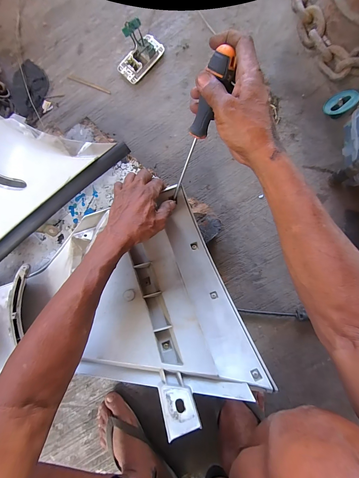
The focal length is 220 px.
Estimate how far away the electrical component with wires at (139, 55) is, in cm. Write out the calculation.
Edge pixels: (153, 36), (118, 71)
Physical size ~ 11.5 cm
Apparent size = sqrt((153 - 118)**2 + (71 - 36)**2) = 49 px
Distance from the camera = focal length * physical size / apparent size = 220 * 11.5 / 49 = 51.6 cm
